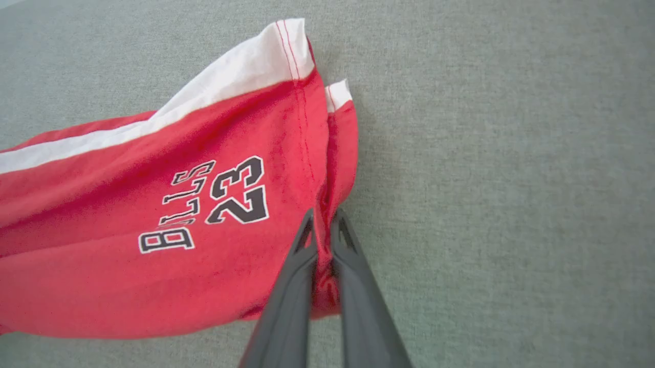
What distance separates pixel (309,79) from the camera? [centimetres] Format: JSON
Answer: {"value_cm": 14.7}
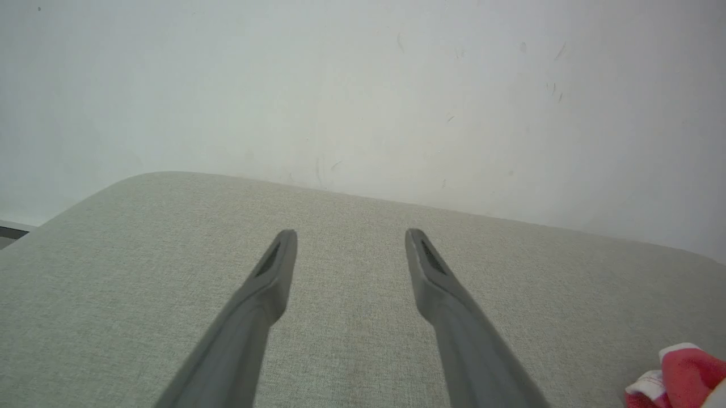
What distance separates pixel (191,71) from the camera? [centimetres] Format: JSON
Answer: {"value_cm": 50.4}
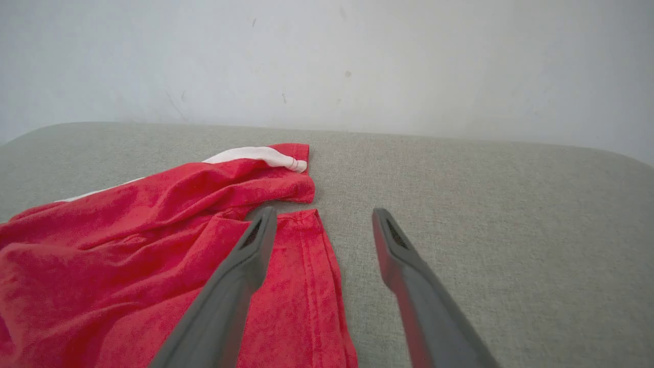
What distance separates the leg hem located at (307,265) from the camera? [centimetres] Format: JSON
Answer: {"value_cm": 19.4}
